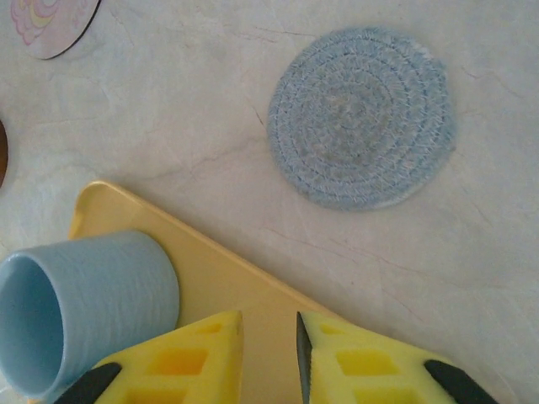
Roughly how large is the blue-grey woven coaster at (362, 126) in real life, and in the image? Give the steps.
Actual size ≈ 10.5 cm
Opposite edges: (269, 135), (449, 102)
Apparent size = sqrt((449 - 269)^2 + (135 - 102)^2) = 183 px
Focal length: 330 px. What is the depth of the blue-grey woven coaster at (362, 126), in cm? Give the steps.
Depth = focal length * actual size / apparent size = 330 * 10.5 / 183 = 18.9 cm
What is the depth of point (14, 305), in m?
0.23
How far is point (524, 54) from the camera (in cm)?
15.6
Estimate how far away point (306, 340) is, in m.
0.07
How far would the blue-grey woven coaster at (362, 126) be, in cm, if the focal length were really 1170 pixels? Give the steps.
Depth = focal length * actual size / apparent size = 1170 * 10.5 / 183 = 67.1 cm
